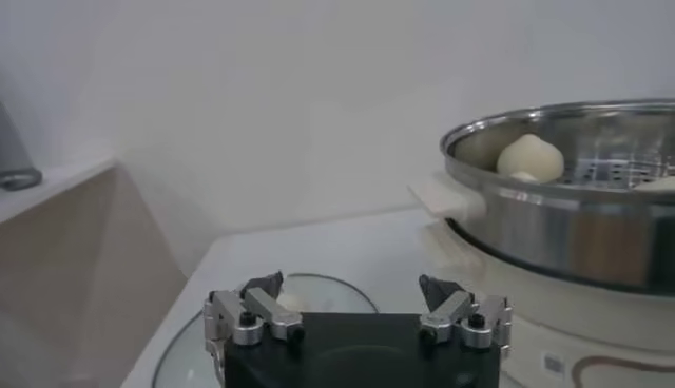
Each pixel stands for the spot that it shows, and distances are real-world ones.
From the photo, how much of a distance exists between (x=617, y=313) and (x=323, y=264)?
41.2 centimetres

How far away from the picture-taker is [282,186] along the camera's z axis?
2.313ft

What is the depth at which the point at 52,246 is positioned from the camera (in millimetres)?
756

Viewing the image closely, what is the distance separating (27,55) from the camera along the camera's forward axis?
615mm

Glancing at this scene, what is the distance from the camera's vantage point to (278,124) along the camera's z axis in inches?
25.93

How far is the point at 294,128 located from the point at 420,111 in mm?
236

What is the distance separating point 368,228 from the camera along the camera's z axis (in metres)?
0.679

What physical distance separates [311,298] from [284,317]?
366 mm

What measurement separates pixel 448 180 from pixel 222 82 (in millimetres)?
477

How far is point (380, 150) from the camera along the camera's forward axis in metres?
0.674

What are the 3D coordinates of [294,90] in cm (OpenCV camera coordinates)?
(-7.8, -20.0, 63.3)

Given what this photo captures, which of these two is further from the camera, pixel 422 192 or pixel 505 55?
pixel 505 55

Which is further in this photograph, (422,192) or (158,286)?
(158,286)

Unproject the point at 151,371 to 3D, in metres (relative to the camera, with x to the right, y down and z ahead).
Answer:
(-0.234, 0.215, 0.433)

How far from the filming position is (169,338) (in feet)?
1.577

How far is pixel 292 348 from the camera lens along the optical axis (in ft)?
0.462

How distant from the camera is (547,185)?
0.241 meters

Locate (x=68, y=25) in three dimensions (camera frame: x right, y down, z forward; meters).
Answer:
(-0.467, -0.301, 0.597)

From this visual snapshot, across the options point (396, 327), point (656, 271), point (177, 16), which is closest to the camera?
point (396, 327)

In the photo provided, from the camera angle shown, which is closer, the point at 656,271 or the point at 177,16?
the point at 656,271

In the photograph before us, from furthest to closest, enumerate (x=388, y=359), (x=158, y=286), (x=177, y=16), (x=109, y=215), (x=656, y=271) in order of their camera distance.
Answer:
(x=158, y=286), (x=109, y=215), (x=177, y=16), (x=656, y=271), (x=388, y=359)

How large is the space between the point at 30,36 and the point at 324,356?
0.788m

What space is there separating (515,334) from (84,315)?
0.941 m
